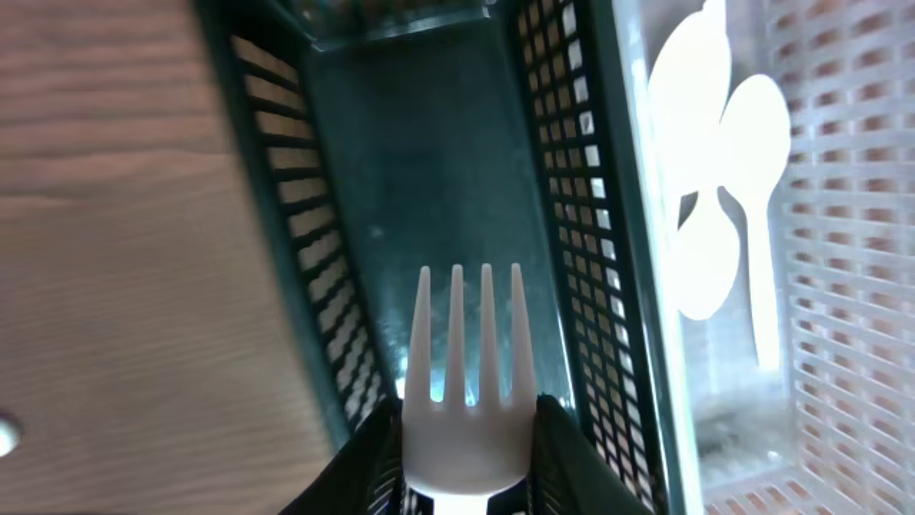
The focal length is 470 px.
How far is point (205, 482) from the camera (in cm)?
25.4
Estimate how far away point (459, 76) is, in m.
0.225
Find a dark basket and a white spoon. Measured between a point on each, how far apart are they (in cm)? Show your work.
Dark basket: at (431, 113), depth ≈ 22.7 cm
White spoon: at (754, 120), depth ≈ 23.9 cm
Difference in the image plane ≈ 16.7 cm
Depth difference = 23.9 - 22.7 = 1.2 cm
Distance = √(difference in the image plane² + depth difference²) = √(16.7² + 1.2²) = 16.7 cm
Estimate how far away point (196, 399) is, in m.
0.245
